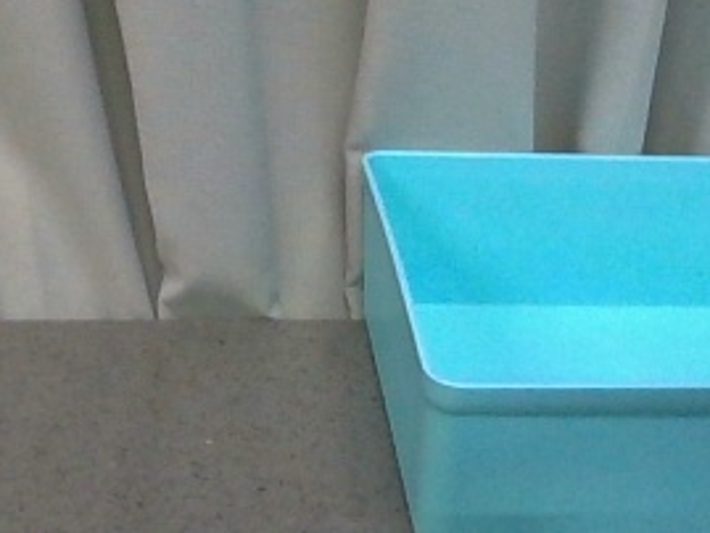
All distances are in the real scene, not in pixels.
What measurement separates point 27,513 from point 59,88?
0.23 meters

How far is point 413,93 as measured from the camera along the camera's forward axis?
607 mm

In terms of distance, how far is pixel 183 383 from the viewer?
586 mm

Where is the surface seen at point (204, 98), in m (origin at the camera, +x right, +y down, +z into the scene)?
(-0.081, -0.088, 0.568)

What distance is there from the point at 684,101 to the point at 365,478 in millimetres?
307

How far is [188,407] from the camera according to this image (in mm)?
568

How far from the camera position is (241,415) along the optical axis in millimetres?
564

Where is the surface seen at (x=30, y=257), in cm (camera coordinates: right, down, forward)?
(-19.4, -0.5, 61.9)

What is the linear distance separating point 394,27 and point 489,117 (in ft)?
0.28

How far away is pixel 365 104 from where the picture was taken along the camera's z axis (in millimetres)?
606

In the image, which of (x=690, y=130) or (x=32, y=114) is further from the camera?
(x=690, y=130)

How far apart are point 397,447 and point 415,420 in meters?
0.06

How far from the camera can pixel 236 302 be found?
0.64 m

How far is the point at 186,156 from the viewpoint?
1.903ft

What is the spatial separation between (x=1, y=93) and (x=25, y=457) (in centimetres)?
20.1

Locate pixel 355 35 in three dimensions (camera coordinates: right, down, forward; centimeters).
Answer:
(-0.1, -12.6, 60.1)

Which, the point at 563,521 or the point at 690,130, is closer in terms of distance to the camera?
the point at 563,521

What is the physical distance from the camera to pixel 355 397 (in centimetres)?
58.6

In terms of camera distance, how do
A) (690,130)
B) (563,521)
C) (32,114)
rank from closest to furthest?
(563,521) → (32,114) → (690,130)

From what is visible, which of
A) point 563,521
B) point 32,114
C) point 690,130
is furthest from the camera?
point 690,130

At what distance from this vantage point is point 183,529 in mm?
481

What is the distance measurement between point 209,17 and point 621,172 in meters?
0.26
